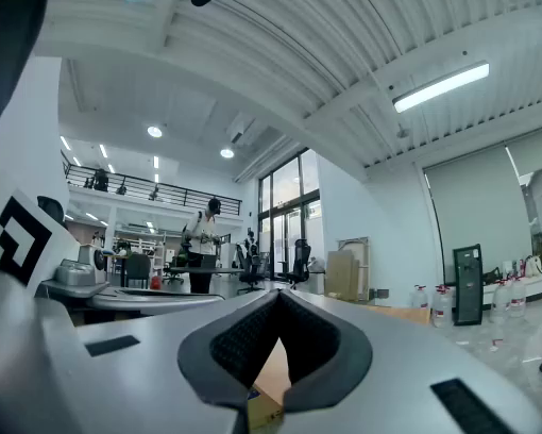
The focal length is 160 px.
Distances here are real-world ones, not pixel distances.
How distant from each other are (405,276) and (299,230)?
319.4 cm

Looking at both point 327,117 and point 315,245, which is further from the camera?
point 315,245

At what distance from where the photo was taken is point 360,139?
2238mm

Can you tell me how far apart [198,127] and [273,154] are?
2.929m

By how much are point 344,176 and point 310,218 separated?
5.332ft

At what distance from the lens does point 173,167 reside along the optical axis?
241.48 inches

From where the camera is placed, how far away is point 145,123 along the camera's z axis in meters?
4.412

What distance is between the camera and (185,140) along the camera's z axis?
18.255 feet

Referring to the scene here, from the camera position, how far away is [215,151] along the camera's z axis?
631.0 centimetres

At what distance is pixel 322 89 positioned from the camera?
4.865 ft

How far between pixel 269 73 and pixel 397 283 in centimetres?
357.6

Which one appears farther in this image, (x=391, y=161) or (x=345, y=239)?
(x=345, y=239)

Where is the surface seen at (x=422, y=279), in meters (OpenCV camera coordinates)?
(2.447, 1.038, 1.901)

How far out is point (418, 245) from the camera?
2.071 meters

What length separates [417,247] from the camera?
6.814 feet

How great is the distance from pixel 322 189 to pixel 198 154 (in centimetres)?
544.3

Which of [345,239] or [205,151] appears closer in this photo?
[345,239]

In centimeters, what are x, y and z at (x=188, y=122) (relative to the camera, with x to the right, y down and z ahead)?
(-286.9, -320.8, 475.5)

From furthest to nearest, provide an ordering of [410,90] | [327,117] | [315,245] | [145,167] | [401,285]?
1. [145,167]
2. [315,245]
3. [401,285]
4. [327,117]
5. [410,90]

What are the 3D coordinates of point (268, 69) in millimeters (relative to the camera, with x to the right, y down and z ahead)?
(-49, -1522, 1310)

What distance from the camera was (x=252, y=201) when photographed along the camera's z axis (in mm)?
7008

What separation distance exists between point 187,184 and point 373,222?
6.850 meters

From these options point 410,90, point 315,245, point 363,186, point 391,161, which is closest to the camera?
point 410,90
